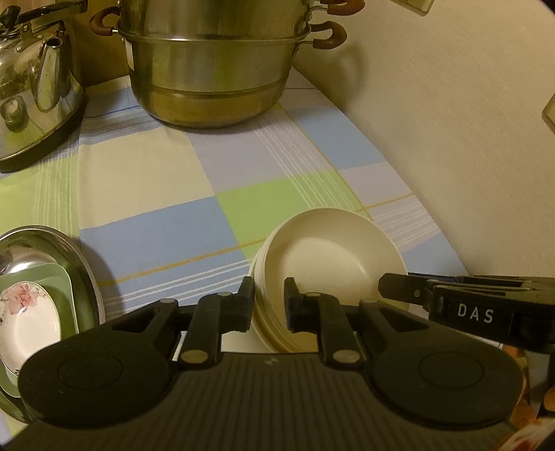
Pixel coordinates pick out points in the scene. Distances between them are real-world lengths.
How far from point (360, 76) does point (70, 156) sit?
501 mm

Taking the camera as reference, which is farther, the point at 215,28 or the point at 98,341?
the point at 215,28

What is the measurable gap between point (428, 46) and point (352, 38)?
16.1 centimetres

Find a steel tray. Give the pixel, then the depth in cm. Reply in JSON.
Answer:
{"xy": [83, 271], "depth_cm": 19.3}

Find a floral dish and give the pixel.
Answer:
[24,319]

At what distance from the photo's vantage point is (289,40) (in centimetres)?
26.9

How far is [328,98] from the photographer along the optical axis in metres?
0.49

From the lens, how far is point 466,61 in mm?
222

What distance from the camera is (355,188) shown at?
0.35 meters

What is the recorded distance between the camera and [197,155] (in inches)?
12.85

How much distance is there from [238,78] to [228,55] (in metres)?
0.04

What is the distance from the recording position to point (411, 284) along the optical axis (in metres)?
0.15

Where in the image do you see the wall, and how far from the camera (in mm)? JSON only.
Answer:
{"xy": [451, 139], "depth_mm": 295}

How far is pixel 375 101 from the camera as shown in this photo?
0.40 metres

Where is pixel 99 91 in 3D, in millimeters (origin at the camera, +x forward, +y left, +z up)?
(370, 327, 244)

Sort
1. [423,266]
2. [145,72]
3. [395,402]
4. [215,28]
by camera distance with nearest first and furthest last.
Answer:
[395,402] < [215,28] < [145,72] < [423,266]

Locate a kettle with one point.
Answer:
(31,87)

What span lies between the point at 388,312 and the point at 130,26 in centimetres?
37.0

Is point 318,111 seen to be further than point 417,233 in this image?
Yes

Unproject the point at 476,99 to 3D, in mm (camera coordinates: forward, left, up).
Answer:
(235, -276, 161)

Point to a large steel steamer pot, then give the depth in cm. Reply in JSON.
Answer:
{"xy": [215, 69], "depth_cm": 26.4}

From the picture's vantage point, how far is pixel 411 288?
0.15 metres
